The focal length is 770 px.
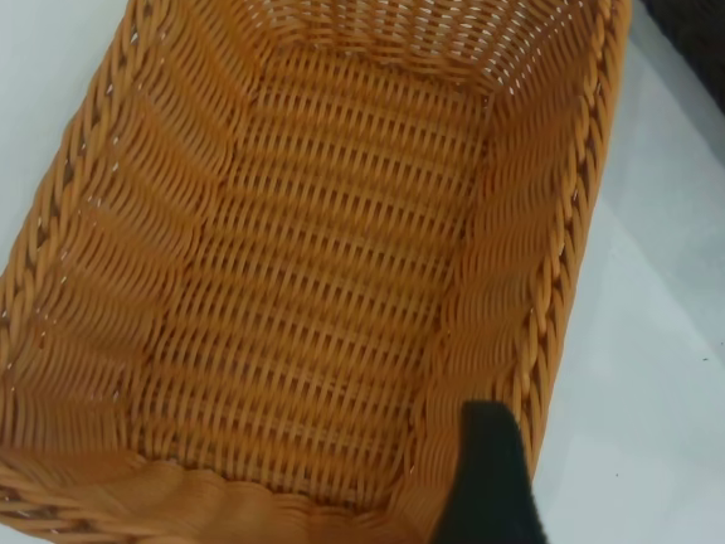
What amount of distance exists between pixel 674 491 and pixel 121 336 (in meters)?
0.28

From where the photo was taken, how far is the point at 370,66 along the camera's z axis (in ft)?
1.32

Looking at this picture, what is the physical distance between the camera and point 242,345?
36.3 centimetres

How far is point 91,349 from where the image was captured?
322 mm

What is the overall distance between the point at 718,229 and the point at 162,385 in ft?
0.98

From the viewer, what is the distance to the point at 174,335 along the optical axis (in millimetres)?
361

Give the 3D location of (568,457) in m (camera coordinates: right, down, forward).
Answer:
(0.104, 0.094, 0.386)

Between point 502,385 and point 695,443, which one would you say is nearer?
point 502,385

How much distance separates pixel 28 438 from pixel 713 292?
0.33 meters

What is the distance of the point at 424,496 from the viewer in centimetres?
31.9

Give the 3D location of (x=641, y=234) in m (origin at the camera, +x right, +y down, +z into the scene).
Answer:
(0.151, -0.020, 0.416)

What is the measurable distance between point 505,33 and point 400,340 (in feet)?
0.51

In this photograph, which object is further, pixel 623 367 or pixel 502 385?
pixel 623 367

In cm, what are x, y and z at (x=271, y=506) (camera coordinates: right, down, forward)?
(-3.8, 9.9, 32.6)

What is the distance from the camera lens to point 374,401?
1.170 ft

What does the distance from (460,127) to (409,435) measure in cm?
15.9

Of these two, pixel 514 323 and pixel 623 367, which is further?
pixel 623 367

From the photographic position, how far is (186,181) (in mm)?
358

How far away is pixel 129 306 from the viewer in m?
0.34

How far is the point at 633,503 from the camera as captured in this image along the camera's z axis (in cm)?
38.0

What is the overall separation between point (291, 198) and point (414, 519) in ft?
0.54
